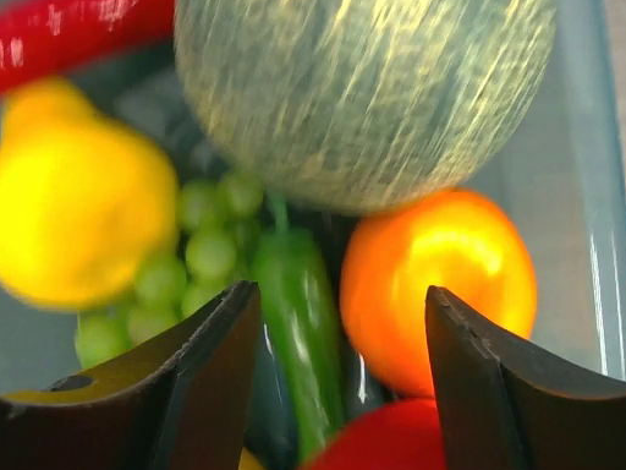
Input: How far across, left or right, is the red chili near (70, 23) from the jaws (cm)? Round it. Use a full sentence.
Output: Lining my fingers up with the red chili near (70, 23) takes a sideways move of 10 cm left.
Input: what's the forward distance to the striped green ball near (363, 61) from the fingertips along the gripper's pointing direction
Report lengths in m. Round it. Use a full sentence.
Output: Ignoring sideways offset, the striped green ball near (363, 61) is ahead of the fingertips along the approach axis by 0.02 m.
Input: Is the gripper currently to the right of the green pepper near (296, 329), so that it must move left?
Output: Yes
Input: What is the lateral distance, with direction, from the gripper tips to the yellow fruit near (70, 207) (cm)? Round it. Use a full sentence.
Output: Measured left/right from the fingertips, the yellow fruit near (70, 207) sits 9 cm left.
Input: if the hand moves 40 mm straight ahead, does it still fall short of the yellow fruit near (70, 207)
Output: No
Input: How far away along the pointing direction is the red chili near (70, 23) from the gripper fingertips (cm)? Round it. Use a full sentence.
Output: Depth-wise, along the approach, the red chili near (70, 23) lies in front of the fingers by 8 cm.
